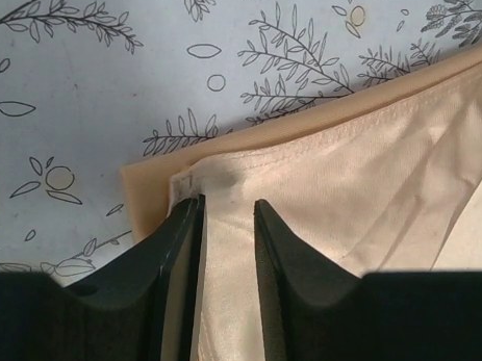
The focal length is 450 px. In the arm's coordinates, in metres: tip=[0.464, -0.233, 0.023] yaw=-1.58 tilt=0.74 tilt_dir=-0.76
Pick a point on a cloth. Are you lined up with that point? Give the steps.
Cloth: at (394, 186)
Spot straight below the gripper: (214, 194)
Error right in the image ≈ 0.095 m
Error up in the image ≈ -0.020 m
Image right, in the arm's axes = (cos(yaw), sin(yaw)) = (cos(-1.58), sin(-1.58)) = (-0.009, -1.000)
Image up, in the arm's axes = (-sin(yaw), cos(yaw)) = (1.000, -0.009)
Move = error right * image right + error up * image up = 0.095 * (-0.009, -1.000) + (-0.020) * (1.000, -0.009) = (-0.021, -0.095) m
New position = tip + move = (0.464, -0.233) + (-0.021, -0.095) = (0.443, -0.328) m
Distance to move = sqrt((-0.021)^2 + (-0.095)^2) = 0.097 m
Lined up (within 0.02 m)? 0.097 >= 0.02, so no
